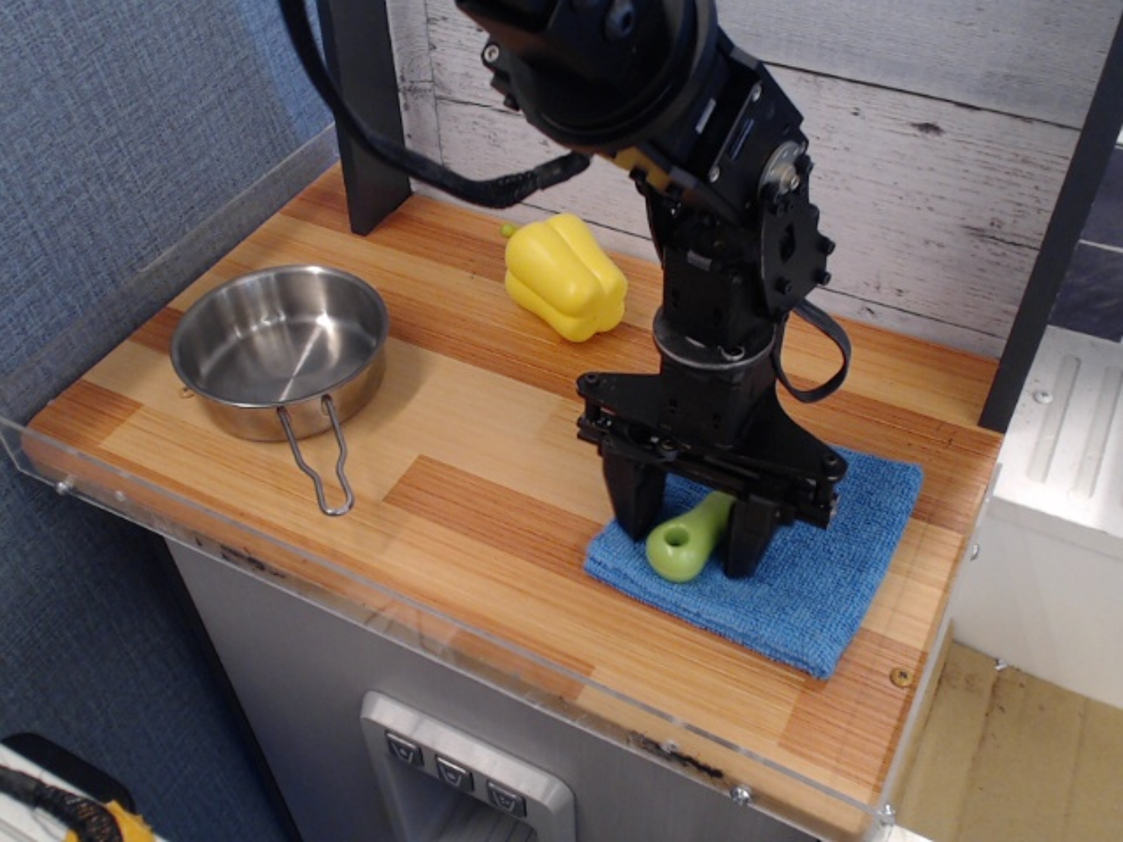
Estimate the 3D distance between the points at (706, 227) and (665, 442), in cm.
9.7
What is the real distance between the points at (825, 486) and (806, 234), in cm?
9.6
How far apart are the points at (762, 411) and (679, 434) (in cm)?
3.3
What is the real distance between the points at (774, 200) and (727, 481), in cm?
12.9
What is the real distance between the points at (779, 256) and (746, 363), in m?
0.041
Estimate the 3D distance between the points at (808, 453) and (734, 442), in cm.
2.6
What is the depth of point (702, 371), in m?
0.339
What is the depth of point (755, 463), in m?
0.369
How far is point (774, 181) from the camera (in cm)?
29.1
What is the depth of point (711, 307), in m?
0.330
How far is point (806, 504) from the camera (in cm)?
37.7
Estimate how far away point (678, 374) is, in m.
0.358
